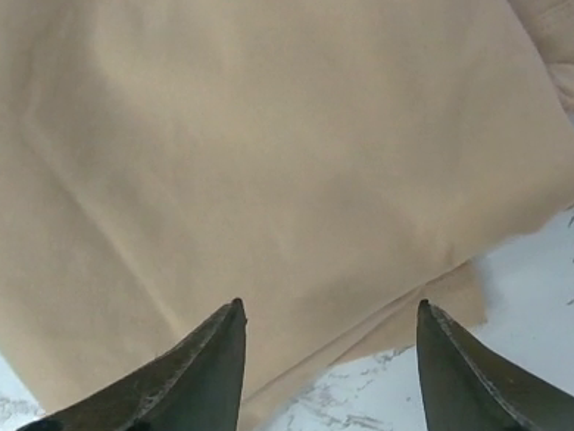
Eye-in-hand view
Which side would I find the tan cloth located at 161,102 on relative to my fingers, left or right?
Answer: left
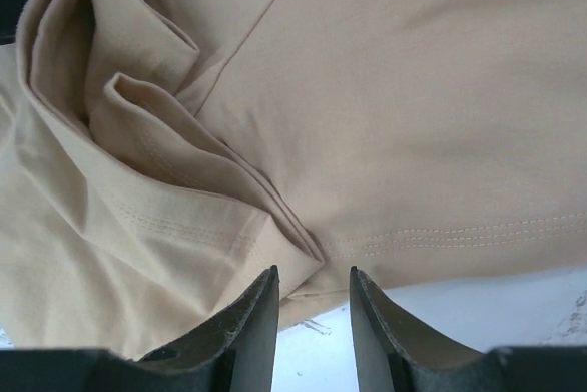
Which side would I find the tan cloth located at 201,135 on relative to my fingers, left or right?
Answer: left
